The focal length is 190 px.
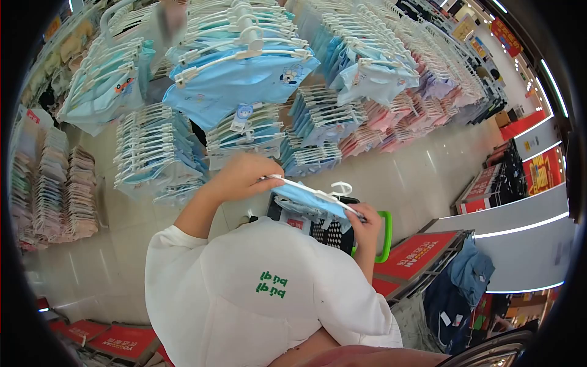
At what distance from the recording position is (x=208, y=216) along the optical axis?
308mm

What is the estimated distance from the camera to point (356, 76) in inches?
16.49

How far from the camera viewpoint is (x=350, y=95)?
504 mm

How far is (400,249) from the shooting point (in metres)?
1.448

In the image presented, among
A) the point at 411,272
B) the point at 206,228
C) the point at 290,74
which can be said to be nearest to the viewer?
the point at 206,228

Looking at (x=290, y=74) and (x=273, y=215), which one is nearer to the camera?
(x=290, y=74)

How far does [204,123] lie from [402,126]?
139.3cm

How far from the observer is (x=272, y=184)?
302 mm

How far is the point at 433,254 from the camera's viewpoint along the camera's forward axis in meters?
0.993

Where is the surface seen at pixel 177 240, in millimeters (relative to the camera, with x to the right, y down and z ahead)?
(-215, 116, 278)

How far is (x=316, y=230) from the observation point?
1.317 metres

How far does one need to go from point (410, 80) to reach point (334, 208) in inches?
19.95

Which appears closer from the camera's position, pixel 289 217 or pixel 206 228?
pixel 206 228

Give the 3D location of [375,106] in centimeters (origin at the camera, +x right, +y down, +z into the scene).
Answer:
(42.9, -36.9, 89.0)

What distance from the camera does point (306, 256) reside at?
25.6 cm

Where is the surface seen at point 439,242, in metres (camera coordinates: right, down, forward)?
(1.174, 0.548, 1.129)

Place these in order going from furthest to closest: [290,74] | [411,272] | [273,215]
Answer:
[273,215] > [411,272] > [290,74]

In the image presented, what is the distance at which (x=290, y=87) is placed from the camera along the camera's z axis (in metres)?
0.403

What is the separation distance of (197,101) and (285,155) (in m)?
0.803

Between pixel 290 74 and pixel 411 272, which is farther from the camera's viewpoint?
pixel 411 272

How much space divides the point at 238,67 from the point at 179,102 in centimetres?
12.8

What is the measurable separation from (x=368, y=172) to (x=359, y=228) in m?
1.528

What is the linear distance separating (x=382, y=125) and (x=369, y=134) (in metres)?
0.245
